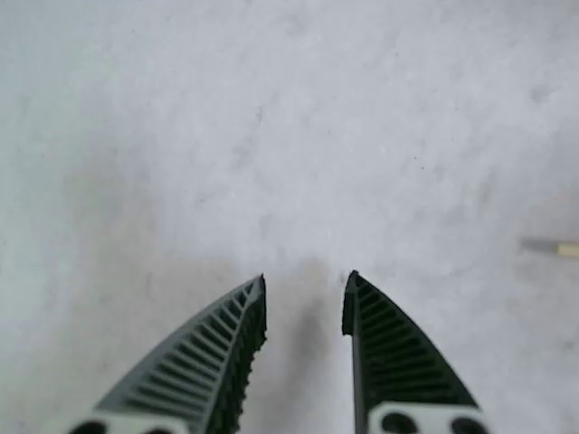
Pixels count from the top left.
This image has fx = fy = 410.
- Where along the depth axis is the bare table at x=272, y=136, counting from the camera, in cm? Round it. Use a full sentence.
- In this image, the depth of the bare table at x=272, y=136 is roughly 16 centimeters.
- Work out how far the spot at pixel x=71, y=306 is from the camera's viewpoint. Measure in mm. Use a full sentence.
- Looking through the camera, the spot at pixel x=71, y=306 is about 156 millimeters away.
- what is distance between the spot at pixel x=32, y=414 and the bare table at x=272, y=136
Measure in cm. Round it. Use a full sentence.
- Taking depth into account, the spot at pixel x=32, y=414 and the bare table at x=272, y=136 are 14 centimeters apart.
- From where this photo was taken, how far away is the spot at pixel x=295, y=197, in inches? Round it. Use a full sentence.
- In this image, the depth of the spot at pixel x=295, y=197 is roughly 6 inches.
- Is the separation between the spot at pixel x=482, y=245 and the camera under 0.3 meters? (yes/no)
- Yes.
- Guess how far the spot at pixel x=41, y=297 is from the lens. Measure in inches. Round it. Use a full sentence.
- In this image, the depth of the spot at pixel x=41, y=297 is roughly 6 inches.
